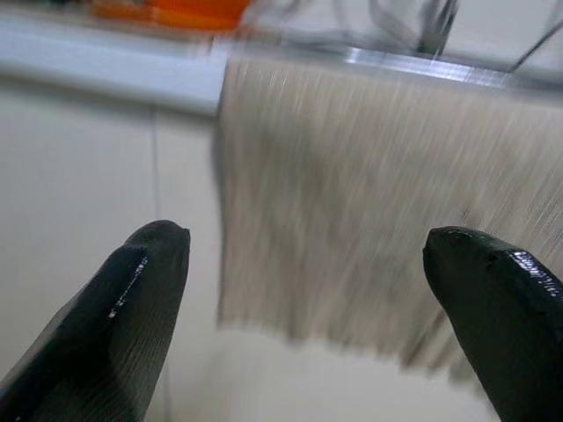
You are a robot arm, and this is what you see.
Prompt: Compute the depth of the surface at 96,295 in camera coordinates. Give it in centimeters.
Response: 6.3 cm.

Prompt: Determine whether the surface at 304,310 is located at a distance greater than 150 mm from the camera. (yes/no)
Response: Yes.

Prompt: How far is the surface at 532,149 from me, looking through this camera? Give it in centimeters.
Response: 22.9 cm.

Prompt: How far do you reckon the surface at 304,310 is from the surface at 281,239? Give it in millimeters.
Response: 85 mm.

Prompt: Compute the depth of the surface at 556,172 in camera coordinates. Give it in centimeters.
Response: 22.9 cm.

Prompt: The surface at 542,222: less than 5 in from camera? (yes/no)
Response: No.

